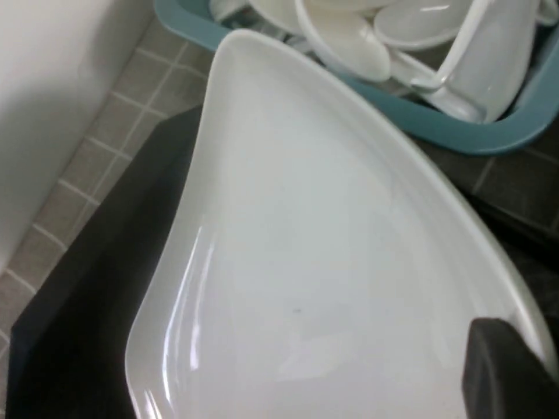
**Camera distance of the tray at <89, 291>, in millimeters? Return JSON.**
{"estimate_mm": 360}

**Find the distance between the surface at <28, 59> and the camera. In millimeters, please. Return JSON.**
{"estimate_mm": 339}

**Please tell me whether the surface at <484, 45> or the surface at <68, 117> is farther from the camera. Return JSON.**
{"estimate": "surface at <68, 117>"}

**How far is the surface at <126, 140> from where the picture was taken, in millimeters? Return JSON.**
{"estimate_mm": 402}

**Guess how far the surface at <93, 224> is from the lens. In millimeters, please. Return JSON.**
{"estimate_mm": 359}

